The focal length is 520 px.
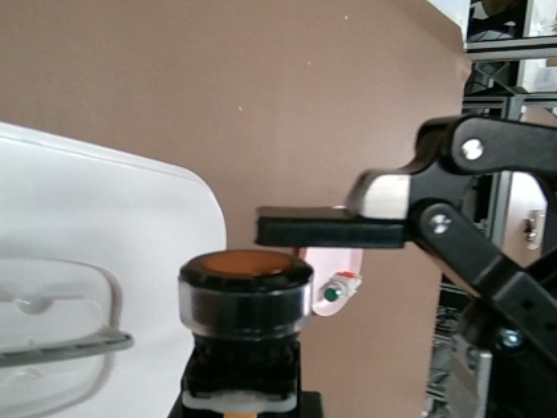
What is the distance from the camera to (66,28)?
1.496 feet

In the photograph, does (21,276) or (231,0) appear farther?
(231,0)

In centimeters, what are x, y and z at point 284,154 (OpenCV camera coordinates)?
(0.8, -7.6, 73.1)

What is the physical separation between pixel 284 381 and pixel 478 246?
6.0cm

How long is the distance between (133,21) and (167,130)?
0.364 feet

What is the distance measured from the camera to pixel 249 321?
11.0cm

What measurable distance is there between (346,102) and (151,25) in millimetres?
407

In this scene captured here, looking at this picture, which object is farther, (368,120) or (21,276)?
(368,120)

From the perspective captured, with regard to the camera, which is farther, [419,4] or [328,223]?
[419,4]

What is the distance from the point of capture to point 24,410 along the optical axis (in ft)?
0.97

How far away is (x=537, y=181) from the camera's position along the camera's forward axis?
137mm

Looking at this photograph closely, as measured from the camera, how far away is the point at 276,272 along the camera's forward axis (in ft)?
0.39

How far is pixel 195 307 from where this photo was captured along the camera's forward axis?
11.2cm

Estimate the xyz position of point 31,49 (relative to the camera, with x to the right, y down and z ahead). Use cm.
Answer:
(-20.5, -13.1, 43.3)

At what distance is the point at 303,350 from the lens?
2.710ft

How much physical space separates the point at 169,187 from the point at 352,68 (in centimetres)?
57.0

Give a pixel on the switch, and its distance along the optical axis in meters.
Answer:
(244,305), 0.110 meters

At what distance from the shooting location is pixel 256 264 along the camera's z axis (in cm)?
12.5
